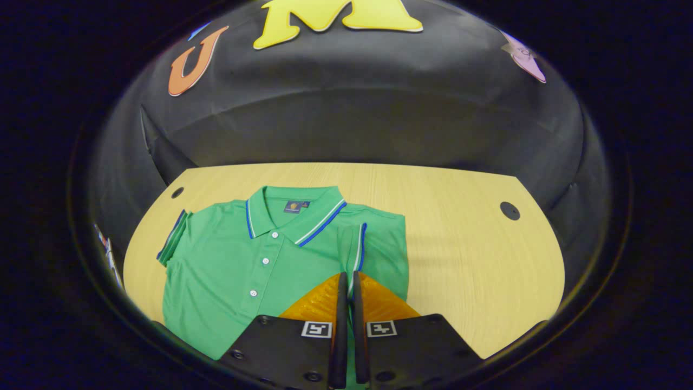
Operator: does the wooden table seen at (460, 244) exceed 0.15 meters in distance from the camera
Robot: Yes
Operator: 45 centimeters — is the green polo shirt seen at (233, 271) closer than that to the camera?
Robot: Yes
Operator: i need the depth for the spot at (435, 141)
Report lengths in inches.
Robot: The spot at (435, 141) sits 12.7 inches from the camera.
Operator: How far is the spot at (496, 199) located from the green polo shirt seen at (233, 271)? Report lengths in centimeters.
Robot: From the spot at (496, 199) to the green polo shirt seen at (233, 271) it is 49.6 centimeters.
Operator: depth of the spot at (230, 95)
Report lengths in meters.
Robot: The camera is separated from the spot at (230, 95) by 0.274 meters.
